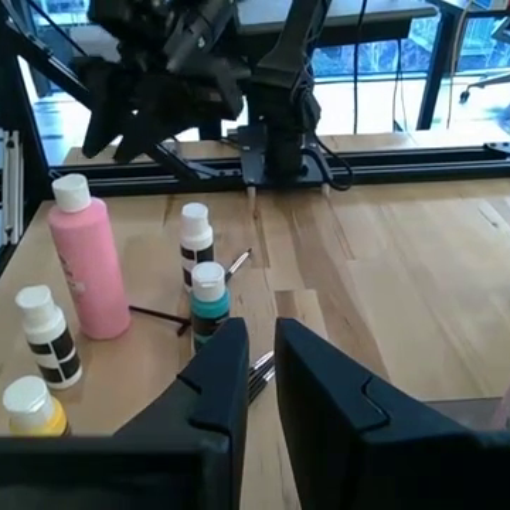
If this photo were mirrored horizontally, which would appear on the left, the wide pink bottle at 77,218 or the black-and-white bottle at 196,233?
a: the wide pink bottle b: the black-and-white bottle
-> b
In a right-to-left scan of the image, is the wide pink bottle at 77,218 met after or before the midpoint?
a: after b: before
-> a
If the robot kept only the right half of the image, would the yellow bottle at 33,408 still be visible?
a: no b: yes
-> a
Suppose an object were set at the exact midpoint of the yellow bottle at 33,408 and the paint bottle at 208,299. Would it show up left of the yellow bottle at 33,408 in the image?
a: no b: yes
-> a
If the true camera distance of the black-and-white bottle at 196,233 were mistakenly recorded as the distance of the yellow bottle at 33,408, would the recorded value for the yellow bottle at 33,408 be too low or too high?
a: too high b: too low
-> a
